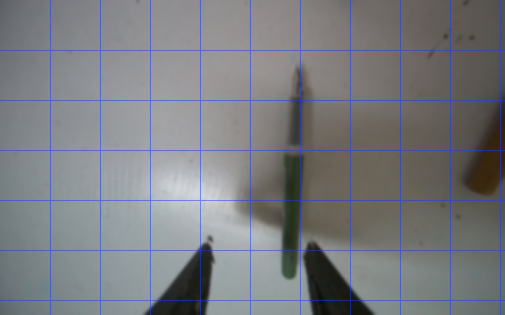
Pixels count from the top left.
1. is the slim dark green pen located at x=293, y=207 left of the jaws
no
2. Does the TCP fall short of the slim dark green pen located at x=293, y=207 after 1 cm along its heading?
yes
